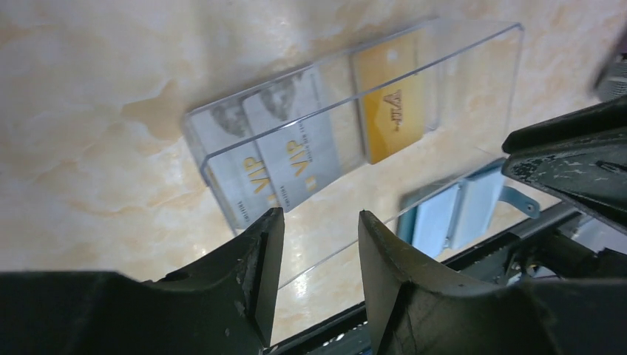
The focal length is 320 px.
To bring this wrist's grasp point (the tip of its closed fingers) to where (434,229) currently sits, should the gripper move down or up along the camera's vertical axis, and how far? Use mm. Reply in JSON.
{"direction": "down", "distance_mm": 36}

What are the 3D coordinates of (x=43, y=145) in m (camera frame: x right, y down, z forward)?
(-0.131, -0.015, 0.150)

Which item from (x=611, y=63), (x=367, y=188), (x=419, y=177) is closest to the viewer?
(x=367, y=188)

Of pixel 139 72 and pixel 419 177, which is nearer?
pixel 139 72

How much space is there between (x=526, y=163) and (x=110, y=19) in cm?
20.0

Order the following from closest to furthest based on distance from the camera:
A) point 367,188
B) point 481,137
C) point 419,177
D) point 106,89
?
point 106,89
point 367,188
point 419,177
point 481,137

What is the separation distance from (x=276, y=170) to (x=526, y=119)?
11.81 inches

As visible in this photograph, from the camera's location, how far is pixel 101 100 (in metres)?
0.153

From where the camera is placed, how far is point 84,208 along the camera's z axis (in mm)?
171

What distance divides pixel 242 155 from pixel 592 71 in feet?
1.412

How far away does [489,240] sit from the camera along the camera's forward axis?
18.24 inches

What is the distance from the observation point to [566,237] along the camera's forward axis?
52.2 centimetres

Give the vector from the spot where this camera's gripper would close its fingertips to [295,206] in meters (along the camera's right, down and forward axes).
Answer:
(-0.018, 0.003, 0.093)

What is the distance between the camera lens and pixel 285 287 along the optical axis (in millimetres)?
281

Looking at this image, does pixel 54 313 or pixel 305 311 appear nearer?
pixel 54 313

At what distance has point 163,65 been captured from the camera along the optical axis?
16.0cm

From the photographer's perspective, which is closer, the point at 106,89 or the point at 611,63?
the point at 106,89

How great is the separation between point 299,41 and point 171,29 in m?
0.070

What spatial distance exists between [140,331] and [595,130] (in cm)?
17.5

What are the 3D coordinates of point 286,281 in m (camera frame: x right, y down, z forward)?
(-0.028, 0.090, 0.278)

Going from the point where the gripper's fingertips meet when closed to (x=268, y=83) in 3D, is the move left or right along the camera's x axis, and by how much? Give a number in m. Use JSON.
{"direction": "left", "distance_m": 0.030}

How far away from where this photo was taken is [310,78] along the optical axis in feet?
0.662

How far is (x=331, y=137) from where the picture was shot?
23.1 centimetres

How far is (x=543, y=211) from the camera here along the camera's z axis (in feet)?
1.659

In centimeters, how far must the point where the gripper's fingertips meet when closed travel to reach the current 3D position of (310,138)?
8.7

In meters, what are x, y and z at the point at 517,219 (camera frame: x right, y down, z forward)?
(0.293, 0.061, 0.466)

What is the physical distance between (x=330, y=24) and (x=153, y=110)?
11.3 cm
